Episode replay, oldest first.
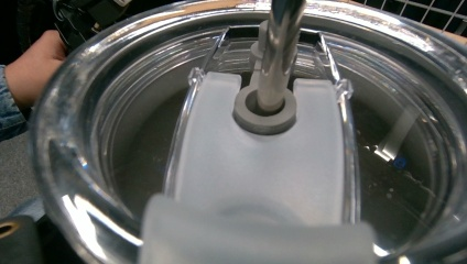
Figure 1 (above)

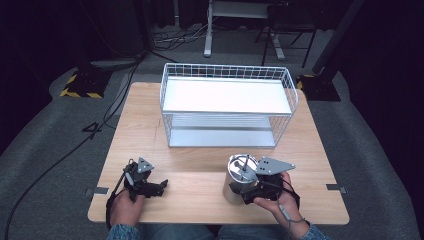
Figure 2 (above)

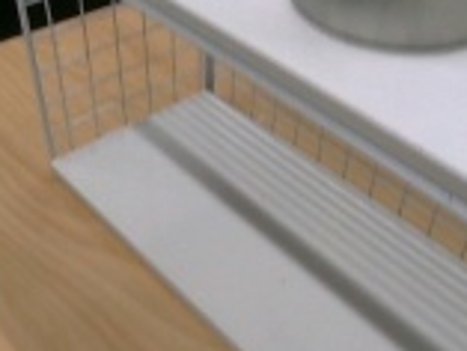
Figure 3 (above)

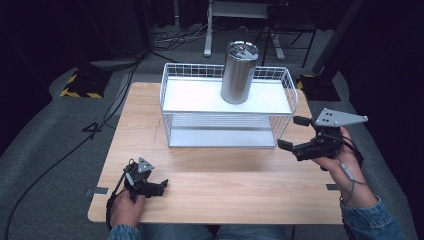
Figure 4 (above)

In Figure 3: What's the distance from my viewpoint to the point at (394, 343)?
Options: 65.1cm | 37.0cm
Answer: 37.0cm
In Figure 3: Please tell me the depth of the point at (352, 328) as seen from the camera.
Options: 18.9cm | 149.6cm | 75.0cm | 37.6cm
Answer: 37.6cm
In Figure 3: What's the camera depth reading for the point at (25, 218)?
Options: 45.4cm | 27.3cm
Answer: 45.4cm
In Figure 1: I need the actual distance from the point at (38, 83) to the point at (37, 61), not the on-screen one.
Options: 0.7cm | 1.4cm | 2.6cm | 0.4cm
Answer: 2.6cm
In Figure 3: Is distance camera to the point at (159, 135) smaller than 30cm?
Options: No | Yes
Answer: No
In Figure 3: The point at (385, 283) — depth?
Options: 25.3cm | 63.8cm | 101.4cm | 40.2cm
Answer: 40.2cm
